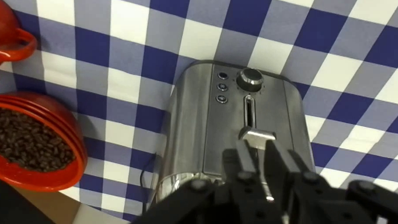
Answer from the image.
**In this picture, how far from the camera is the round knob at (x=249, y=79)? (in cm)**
33.2 cm.

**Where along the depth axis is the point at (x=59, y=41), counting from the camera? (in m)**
0.385 m.

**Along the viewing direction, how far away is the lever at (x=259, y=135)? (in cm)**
27.7 cm.

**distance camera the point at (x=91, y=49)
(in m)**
0.389 m.

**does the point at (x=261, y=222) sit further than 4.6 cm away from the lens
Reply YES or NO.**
YES.

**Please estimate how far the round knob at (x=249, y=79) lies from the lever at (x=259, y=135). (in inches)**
3.0 in.

